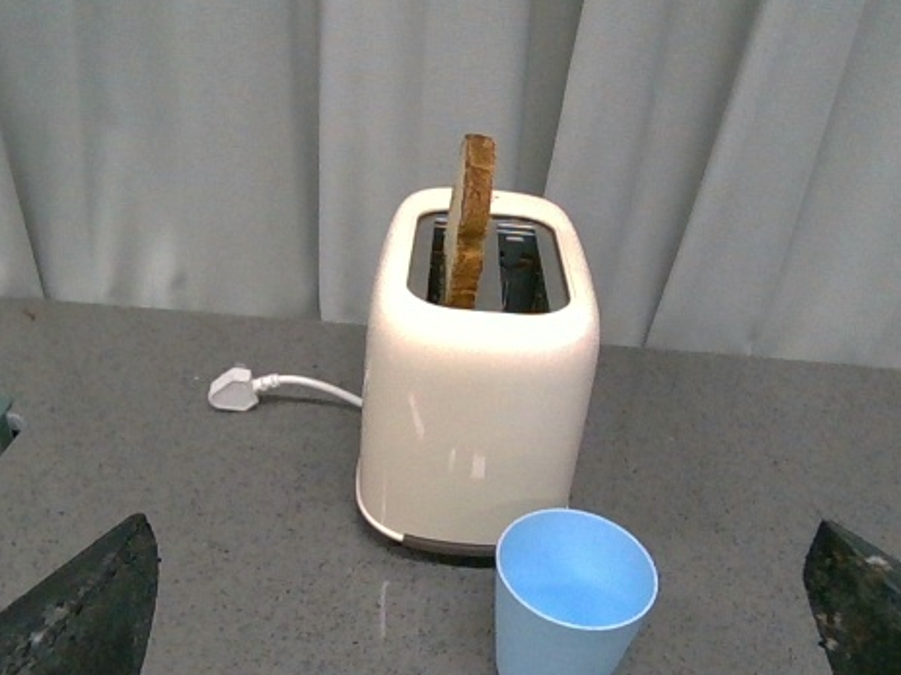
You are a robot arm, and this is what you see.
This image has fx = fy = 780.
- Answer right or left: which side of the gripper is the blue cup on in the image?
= right
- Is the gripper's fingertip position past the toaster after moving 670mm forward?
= yes
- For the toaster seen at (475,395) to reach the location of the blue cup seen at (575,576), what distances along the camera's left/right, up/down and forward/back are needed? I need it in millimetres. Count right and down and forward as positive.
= +55, +98, +11
